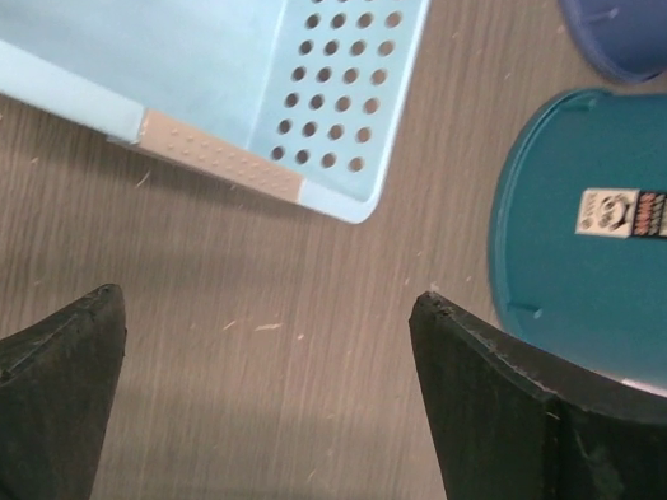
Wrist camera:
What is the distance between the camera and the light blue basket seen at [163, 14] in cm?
About 25.4 centimeters

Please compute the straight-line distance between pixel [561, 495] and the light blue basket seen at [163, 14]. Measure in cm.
About 25.6 centimeters

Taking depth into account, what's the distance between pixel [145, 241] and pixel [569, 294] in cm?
About 28.7 centimeters

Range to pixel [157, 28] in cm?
About 25.4 centimeters

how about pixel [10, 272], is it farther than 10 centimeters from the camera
Yep

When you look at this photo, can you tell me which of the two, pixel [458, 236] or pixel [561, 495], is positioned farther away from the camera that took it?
Pixel [458, 236]

